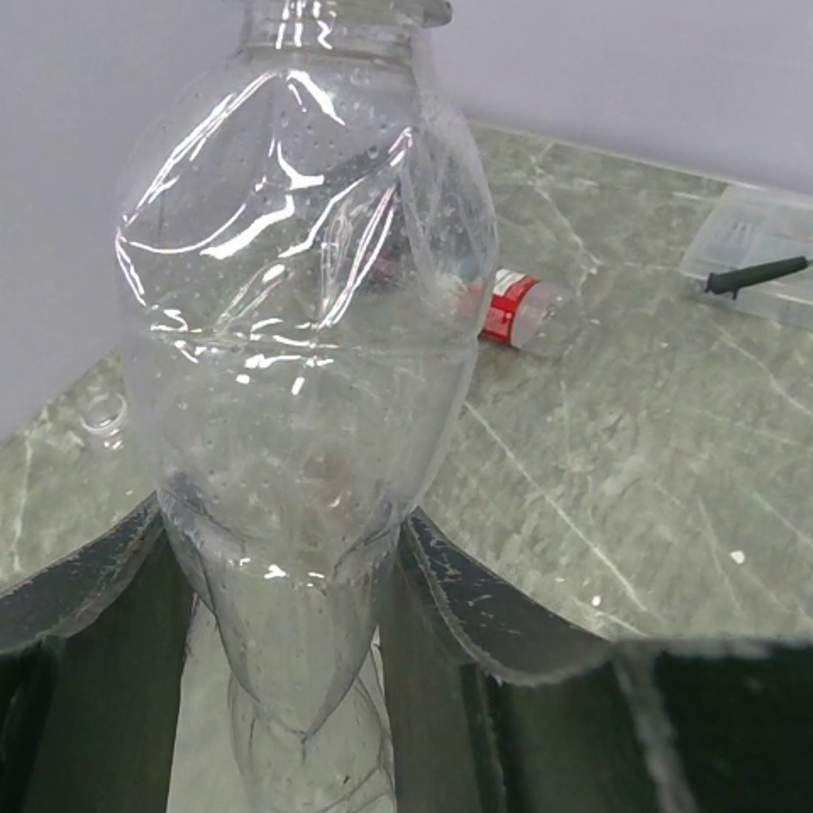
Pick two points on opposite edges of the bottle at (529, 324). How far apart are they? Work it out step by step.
Physical span ≈ 6.5 cm
Endpoints: (522, 349), (542, 281)
Apparent span = sqrt((542 - 522)^2 + (349 - 281)^2) = 71 px
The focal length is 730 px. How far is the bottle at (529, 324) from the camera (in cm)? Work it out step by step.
Depth = focal length * physical span / apparent span = 730 * 6.5 / 71 = 66.8 cm
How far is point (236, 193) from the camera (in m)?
0.087
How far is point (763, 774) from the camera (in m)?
0.030
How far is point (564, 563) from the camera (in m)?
0.549
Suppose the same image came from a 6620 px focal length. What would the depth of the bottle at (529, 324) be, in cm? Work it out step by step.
Depth = focal length * physical span / apparent span = 6620 * 6.5 / 71 = 606.1 cm
